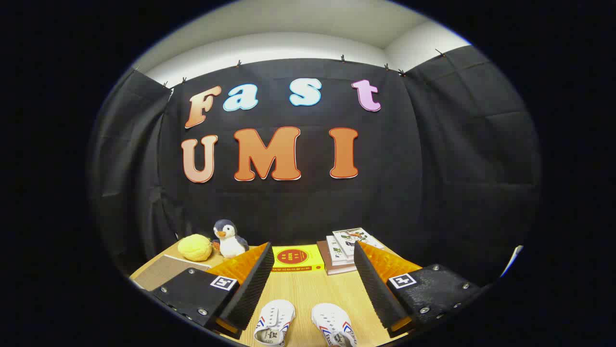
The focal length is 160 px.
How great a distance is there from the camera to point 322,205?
2.746 feet

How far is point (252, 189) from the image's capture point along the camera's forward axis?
79.7cm

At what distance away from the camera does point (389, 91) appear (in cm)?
84.5

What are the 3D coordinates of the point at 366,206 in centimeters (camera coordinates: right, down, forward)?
(30.4, 17.5, 86.4)

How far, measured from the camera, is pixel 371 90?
2.757 ft

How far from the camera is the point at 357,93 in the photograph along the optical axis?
832 mm

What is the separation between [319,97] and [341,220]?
82.8 centimetres

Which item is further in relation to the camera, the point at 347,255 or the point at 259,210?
the point at 259,210

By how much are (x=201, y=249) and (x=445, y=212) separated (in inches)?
52.44

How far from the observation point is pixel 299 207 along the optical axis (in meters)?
0.825

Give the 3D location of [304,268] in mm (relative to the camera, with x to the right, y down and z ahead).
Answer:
(-32, 369, 493)

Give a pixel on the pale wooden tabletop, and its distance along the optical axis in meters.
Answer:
(308, 294), 0.361 meters

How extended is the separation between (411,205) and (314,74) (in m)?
1.138

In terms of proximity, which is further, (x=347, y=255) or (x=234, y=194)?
(x=234, y=194)

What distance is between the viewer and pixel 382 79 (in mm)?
844

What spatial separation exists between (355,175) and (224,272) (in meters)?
0.832

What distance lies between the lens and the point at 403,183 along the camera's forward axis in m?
0.860
